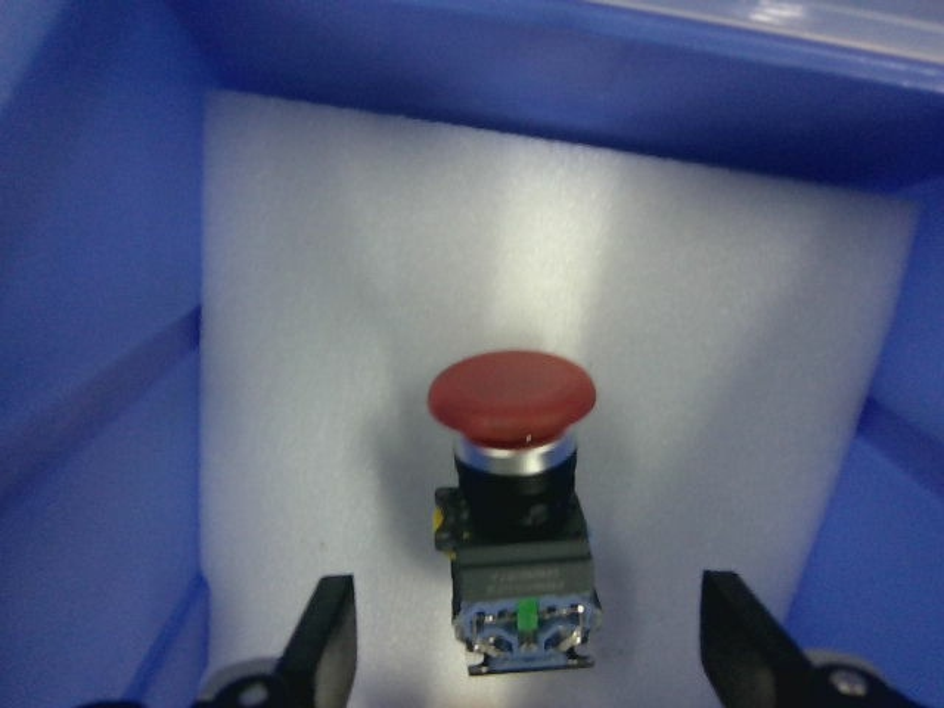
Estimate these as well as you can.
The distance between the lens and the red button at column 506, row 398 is 15.8 centimetres.
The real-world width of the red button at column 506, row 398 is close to 4.3 centimetres.
